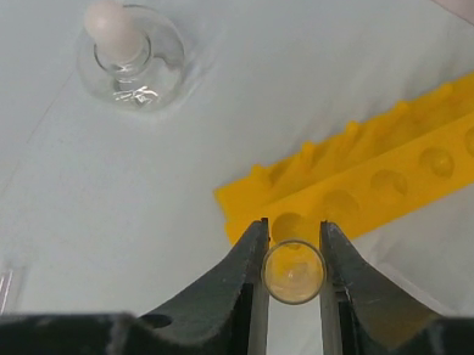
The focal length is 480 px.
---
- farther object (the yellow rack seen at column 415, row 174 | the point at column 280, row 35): the point at column 280, row 35
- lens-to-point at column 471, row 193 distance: 35.5 centimetres
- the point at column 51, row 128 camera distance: 39.9 centimetres
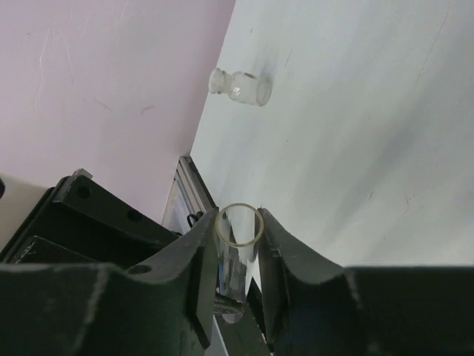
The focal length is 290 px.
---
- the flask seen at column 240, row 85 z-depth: 43.6 centimetres
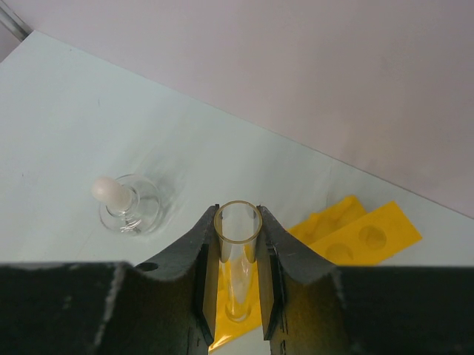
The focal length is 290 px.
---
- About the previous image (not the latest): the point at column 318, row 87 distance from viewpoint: 37.4 centimetres
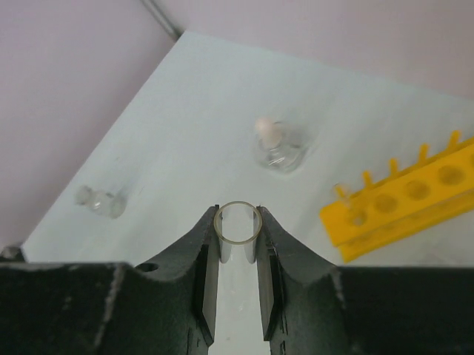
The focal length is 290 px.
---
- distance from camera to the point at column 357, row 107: 45.4 centimetres
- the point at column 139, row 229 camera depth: 56.3 centimetres
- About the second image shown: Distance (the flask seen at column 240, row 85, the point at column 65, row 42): 37.6 centimetres
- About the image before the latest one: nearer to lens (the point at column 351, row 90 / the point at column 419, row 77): the point at column 419, row 77
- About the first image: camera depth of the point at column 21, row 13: 41.9 centimetres
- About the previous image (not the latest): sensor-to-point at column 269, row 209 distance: 36.4 centimetres
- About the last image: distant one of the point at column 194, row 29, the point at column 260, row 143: the point at column 194, row 29
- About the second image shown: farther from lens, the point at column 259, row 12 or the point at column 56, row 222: the point at column 259, row 12
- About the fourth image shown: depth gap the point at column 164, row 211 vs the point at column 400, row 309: 52.1 centimetres
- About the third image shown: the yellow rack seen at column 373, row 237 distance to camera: 24.4 centimetres
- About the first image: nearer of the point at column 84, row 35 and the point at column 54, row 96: the point at column 84, row 35
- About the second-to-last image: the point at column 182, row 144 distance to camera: 42.5 centimetres
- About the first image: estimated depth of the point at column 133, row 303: 37.0 centimetres
